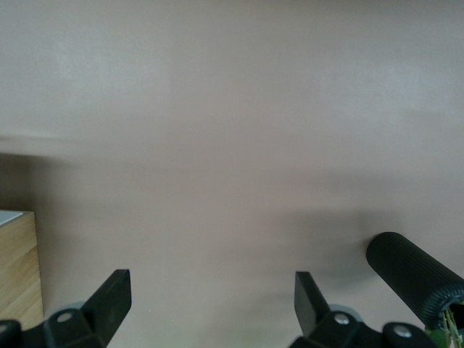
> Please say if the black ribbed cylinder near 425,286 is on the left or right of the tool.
Right, no doubt.
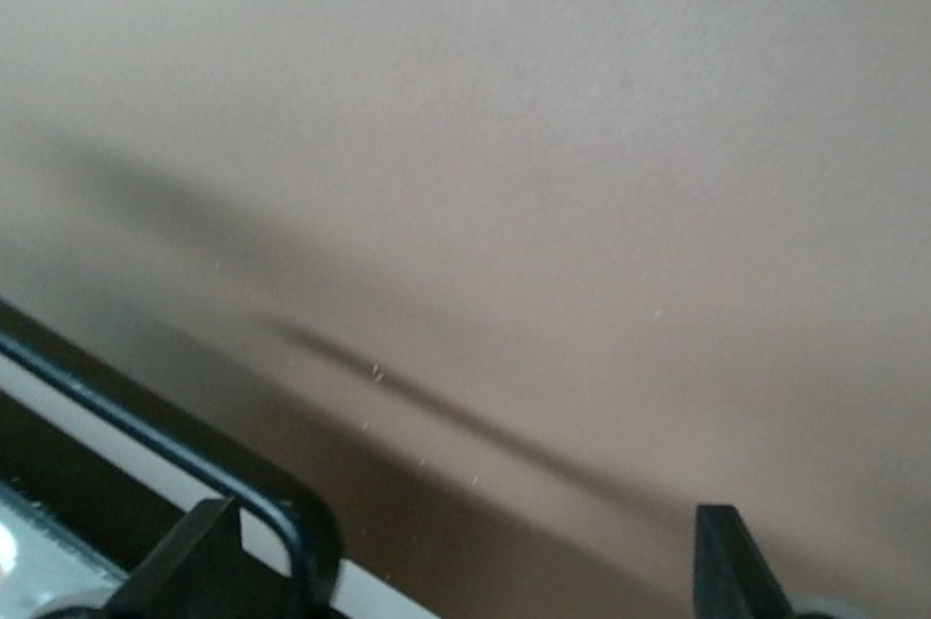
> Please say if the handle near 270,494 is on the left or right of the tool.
Left, no doubt.
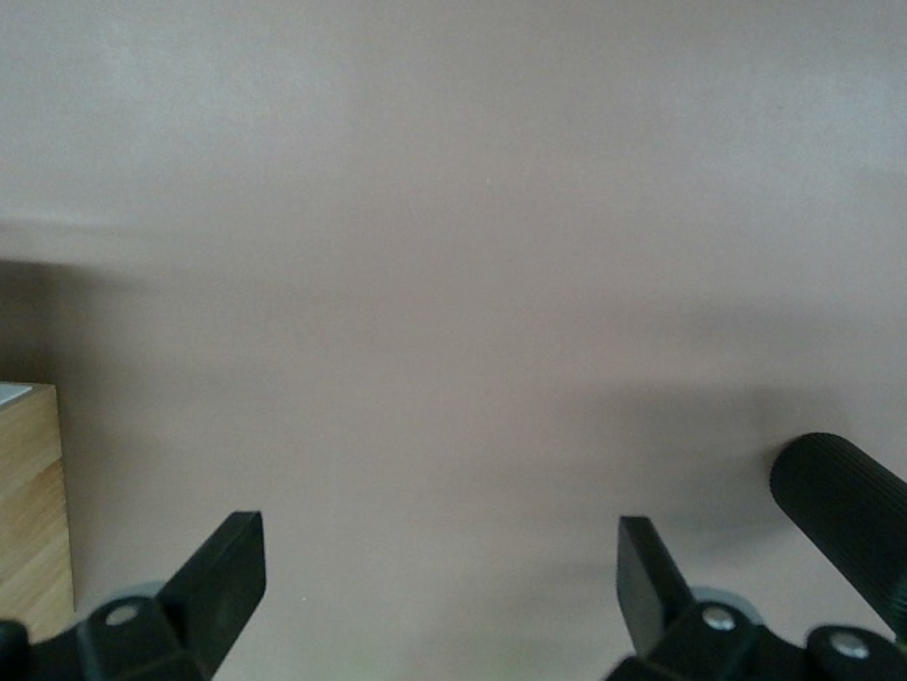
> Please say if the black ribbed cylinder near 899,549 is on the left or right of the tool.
Right, no doubt.
